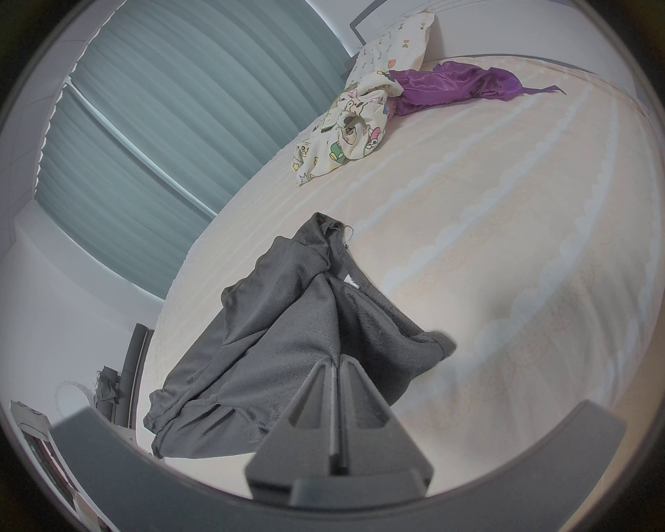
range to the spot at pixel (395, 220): 6.5 in
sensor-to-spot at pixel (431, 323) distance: 4.0 in
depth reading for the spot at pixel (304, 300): 6.1 in
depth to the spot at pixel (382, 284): 5.5 in
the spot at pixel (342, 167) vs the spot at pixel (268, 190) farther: the spot at pixel (268, 190)
